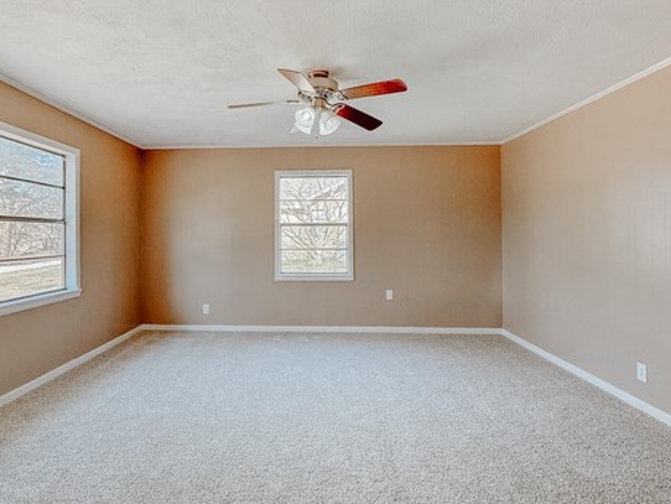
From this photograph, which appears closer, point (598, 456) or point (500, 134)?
point (598, 456)

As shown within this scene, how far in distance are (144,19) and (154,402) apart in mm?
2685

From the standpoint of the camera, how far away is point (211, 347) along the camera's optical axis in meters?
4.44

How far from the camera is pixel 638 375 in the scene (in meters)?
3.25

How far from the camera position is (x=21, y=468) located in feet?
6.72

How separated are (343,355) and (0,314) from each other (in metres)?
3.14

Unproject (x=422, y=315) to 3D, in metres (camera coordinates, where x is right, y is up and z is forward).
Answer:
(1.13, -0.85, 5.36)

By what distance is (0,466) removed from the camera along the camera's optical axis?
80.7 inches

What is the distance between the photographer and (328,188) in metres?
5.34

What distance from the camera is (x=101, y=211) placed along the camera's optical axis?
13.7 feet

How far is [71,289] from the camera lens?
12.0 ft

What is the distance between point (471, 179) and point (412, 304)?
5.99 ft

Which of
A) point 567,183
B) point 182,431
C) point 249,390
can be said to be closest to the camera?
point 182,431

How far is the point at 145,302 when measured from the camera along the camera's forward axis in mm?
5174

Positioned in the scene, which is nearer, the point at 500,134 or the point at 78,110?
the point at 78,110

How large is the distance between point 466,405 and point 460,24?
265 centimetres

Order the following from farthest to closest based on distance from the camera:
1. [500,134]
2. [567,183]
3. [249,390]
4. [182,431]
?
[500,134] > [567,183] > [249,390] > [182,431]

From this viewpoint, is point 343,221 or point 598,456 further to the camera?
point 343,221

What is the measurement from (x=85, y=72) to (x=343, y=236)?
3.47 meters

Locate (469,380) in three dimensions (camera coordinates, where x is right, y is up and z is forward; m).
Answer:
(1.19, -1.16, 3.68)

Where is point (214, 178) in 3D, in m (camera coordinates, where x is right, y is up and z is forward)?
(-1.67, 1.01, 5.18)

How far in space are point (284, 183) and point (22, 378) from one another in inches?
141

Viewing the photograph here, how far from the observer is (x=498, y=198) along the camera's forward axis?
541cm
